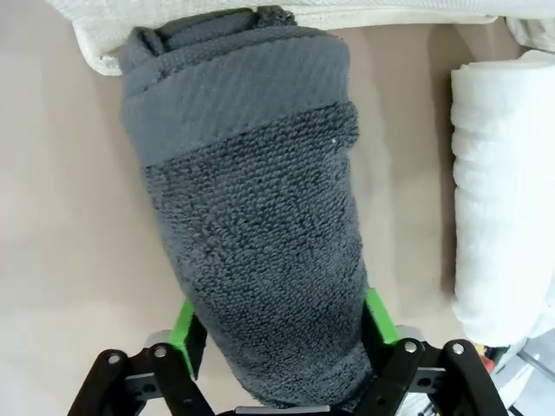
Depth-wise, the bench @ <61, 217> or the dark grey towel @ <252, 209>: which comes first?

The dark grey towel, by the look of it.

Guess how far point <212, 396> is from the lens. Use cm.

Somewhere near 19.2 cm.

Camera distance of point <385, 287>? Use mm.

209 mm or so.

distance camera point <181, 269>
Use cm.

It's 9.5 cm away.

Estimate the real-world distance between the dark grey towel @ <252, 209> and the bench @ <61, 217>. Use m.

They're about 0.111 m apart.

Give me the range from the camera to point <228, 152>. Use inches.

It's roughly 3.1 in from the lens.

